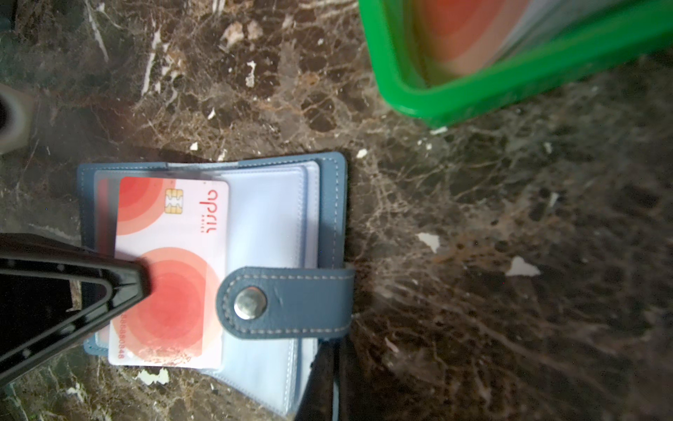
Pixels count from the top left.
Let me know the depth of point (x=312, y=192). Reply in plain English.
From where the picture was taken, point (x=312, y=192) is about 4 inches away.

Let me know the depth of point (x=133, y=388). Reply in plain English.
From where the picture was taken, point (x=133, y=388) is about 6 inches away.

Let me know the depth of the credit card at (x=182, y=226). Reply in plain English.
From where the picture was taken, the credit card at (x=182, y=226) is about 4 inches away.

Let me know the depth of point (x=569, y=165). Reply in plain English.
From where the picture was taken, point (x=569, y=165) is about 3 inches away.

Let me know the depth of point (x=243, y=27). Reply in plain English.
From where the picture was taken, point (x=243, y=27) is about 5 inches away.

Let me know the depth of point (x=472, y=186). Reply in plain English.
From where the picture was taken, point (x=472, y=186) is about 3 inches away.

